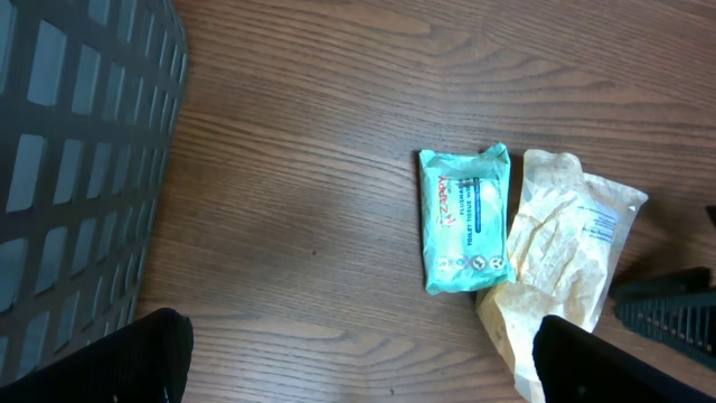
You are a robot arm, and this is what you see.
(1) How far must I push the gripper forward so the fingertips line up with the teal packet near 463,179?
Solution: 0.215 m
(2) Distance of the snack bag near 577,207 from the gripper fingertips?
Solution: 0.275 m
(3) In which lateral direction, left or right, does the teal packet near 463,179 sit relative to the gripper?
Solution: right
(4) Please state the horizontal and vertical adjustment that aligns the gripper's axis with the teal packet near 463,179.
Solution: 0.088 m right, 0.046 m down
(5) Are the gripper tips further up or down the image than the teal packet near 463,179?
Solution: down
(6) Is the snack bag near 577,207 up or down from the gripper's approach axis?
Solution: down
